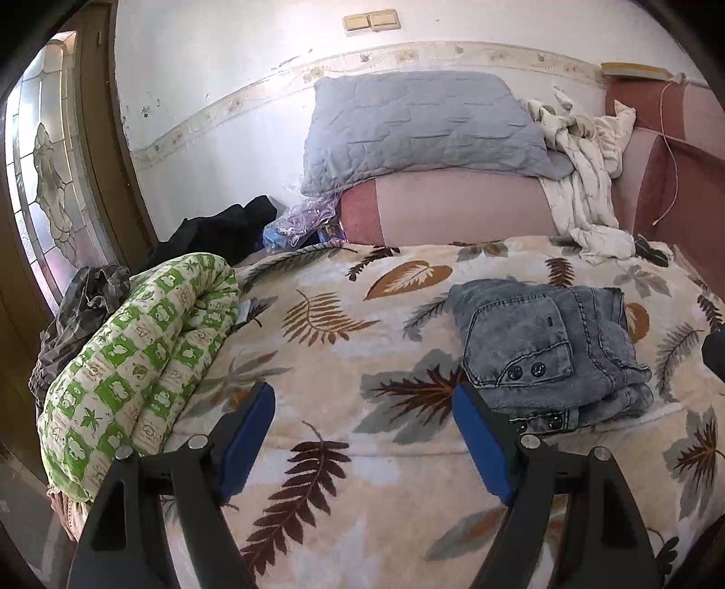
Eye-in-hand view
> What depth would a depth sensor at the camera report for the rolled green-and-white quilt in cm?
About 24.4 centimeters.
> Locate a grey pillow with one point.
x=421, y=127
> Looking at this photo, what's the depth of the spot at x=556, y=111 in cm?
44.7 centimeters.
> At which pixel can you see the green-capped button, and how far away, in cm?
I don't see a green-capped button.
